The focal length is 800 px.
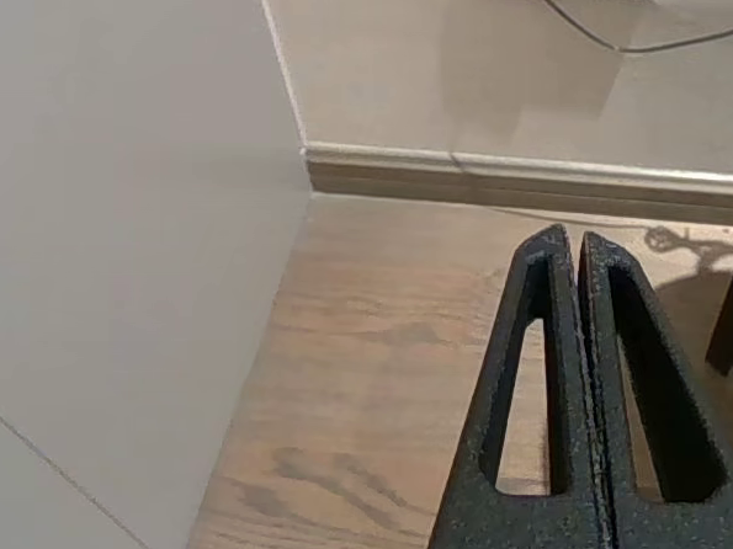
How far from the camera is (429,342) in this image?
1.009m

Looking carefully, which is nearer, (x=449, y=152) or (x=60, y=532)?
(x=60, y=532)

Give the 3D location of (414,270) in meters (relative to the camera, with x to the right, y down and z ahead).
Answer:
(0.065, -0.006, 1.069)

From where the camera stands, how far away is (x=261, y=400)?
3.297 ft

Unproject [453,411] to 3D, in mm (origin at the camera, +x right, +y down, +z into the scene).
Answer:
(103, 159, 939)

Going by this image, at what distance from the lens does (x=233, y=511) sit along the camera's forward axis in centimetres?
91.6

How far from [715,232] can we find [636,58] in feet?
1.011

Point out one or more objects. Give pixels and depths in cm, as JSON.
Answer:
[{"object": "wooden floor", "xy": [384, 346], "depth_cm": 101.8}]

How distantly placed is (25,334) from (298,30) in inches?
20.22

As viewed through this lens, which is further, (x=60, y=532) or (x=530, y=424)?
(x=530, y=424)

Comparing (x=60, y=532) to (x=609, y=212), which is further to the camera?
(x=609, y=212)

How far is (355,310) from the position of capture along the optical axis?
1061 mm

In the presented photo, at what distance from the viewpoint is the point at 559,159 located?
99.5 centimetres

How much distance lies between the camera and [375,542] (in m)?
0.862

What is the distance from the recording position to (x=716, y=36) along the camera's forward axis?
2.677 feet

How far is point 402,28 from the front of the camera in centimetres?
88.7

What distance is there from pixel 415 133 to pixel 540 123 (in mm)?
154

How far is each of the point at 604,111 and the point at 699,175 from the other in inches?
6.51
